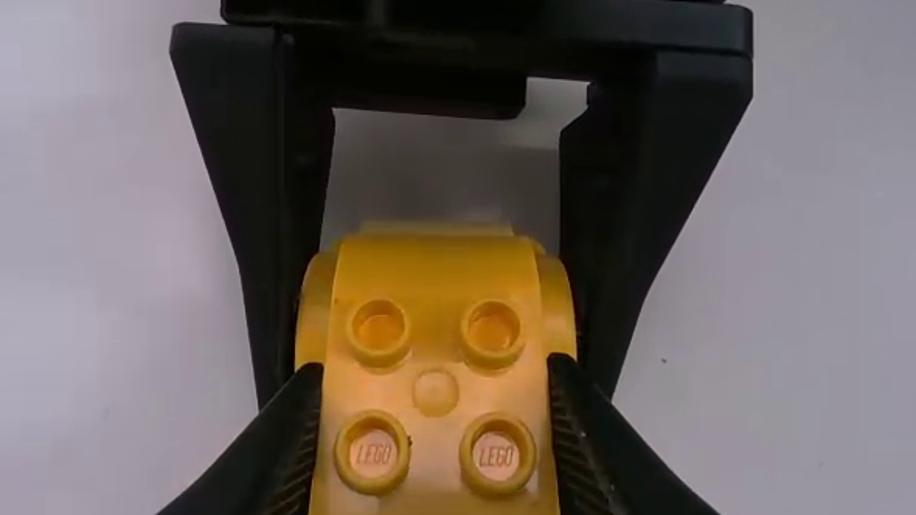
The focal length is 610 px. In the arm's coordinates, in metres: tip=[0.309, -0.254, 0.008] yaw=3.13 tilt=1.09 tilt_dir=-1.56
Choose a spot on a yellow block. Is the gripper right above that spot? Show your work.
Yellow block: at (435, 324)
Going straight down, the gripper lands at: (435, 394)
Offset right in the picture ≈ 0.001 m
Offset up in the picture ≈ 0.006 m
Picture right, in the arm's axes = (cos(yaw), sin(yaw)) = (cos(3.13), sin(3.13)) = (-1.000, 0.012)
Picture up, in the arm's axes = (-sin(yaw), cos(yaw)) = (-0.012, -1.000)
Move = offset right × picture right + offset up × picture up = 0.001 × (-1.000, 0.012) + 0.006 × (-0.012, -1.000) = (-0.001, -0.006) m
Target = tip + move = (0.309, -0.254) + (-0.001, -0.006) = (0.308, -0.260) m
Length of the move = √((-0.001)² + (-0.006)²) = 0.006 m
Lined up (within 0.02 m)? 0.006 < 0.02, so yes
